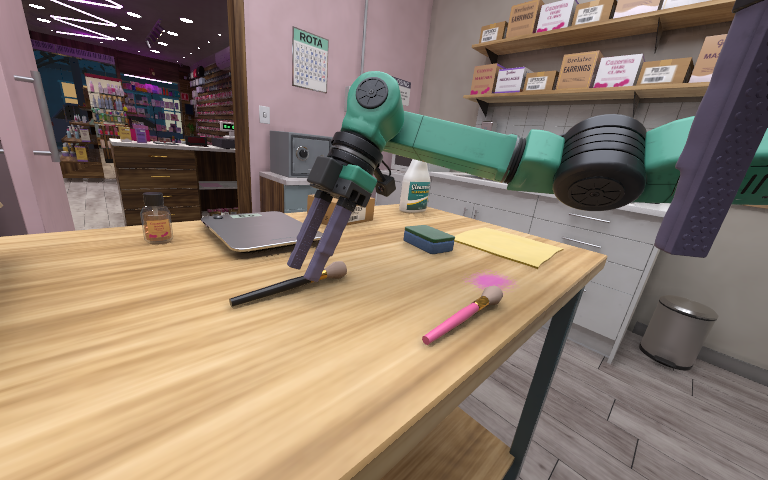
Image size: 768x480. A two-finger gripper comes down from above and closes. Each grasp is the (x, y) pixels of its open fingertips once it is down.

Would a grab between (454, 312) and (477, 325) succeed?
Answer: Yes

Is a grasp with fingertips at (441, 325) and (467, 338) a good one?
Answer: No

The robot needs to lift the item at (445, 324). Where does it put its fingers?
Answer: [[454, 309], [482, 325]]

